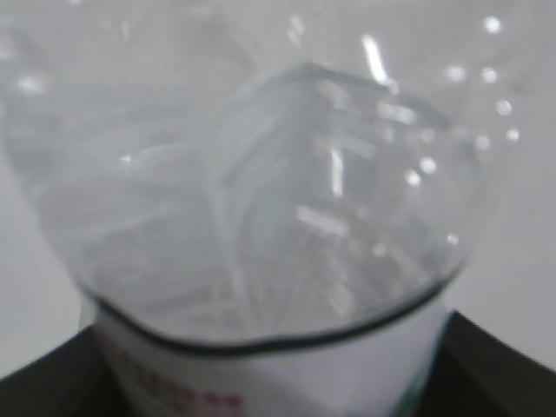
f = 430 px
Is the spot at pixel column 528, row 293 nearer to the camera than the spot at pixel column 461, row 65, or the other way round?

spot at pixel column 528, row 293

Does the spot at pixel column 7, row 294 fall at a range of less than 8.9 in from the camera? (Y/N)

N.

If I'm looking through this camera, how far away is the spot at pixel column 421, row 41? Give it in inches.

16.3

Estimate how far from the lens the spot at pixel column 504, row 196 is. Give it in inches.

14.1

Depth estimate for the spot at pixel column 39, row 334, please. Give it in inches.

15.3

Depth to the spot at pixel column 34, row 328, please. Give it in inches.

15.1

